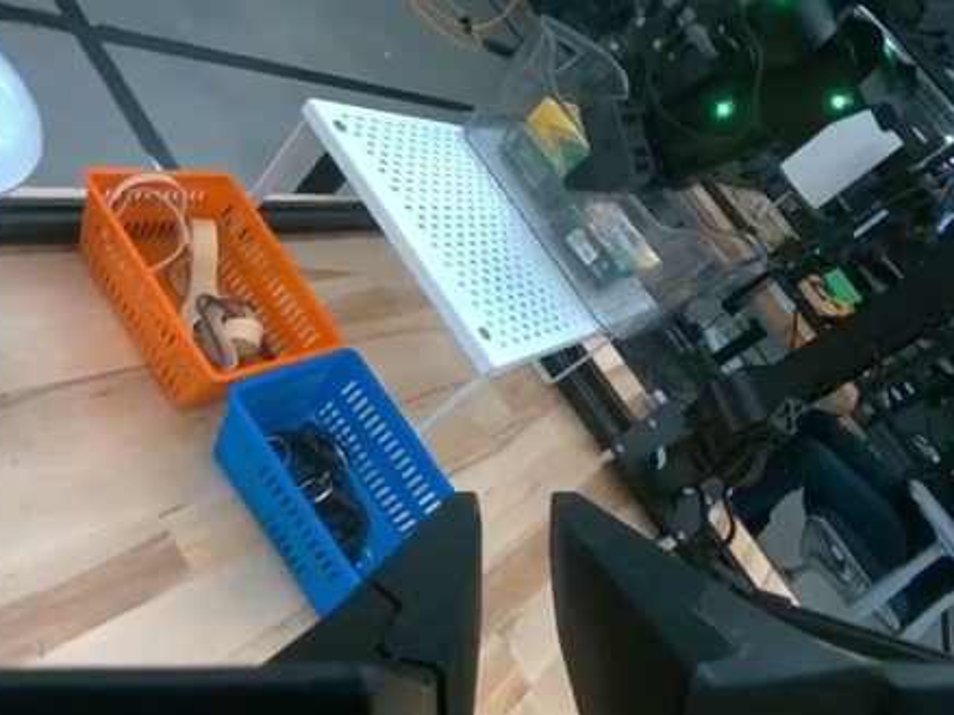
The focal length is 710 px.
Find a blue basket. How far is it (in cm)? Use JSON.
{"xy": [327, 392], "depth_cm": 48.3}
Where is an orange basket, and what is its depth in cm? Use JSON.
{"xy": [190, 383], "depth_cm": 40.6}
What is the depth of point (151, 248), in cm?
48.4
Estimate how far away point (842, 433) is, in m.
2.303
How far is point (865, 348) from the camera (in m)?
0.598
